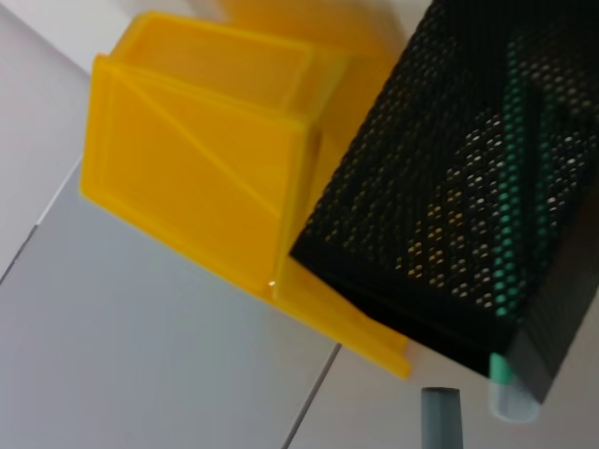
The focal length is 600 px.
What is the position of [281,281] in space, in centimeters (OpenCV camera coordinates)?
(-0.7, 2.3, 24.0)

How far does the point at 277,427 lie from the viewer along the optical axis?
16.48 inches

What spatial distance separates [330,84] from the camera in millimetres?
227

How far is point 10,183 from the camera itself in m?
0.636

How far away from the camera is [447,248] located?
15.8 centimetres

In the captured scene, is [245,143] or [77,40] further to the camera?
[77,40]

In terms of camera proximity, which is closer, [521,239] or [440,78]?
[521,239]

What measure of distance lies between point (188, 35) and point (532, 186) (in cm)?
18.3

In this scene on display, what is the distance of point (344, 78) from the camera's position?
0.230 metres

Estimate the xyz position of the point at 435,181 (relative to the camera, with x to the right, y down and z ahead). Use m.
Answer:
(0.038, -0.012, 0.168)

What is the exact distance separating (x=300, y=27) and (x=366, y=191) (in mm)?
145

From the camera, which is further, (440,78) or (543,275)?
(440,78)

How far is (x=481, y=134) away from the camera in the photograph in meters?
0.167

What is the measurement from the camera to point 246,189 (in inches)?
15.70

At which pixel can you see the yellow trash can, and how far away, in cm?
(196, 176), 36.4 cm

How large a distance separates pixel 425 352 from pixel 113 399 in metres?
0.271

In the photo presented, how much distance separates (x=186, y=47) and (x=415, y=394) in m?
0.249

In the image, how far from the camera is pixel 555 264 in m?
0.148

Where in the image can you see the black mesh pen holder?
(462, 186)
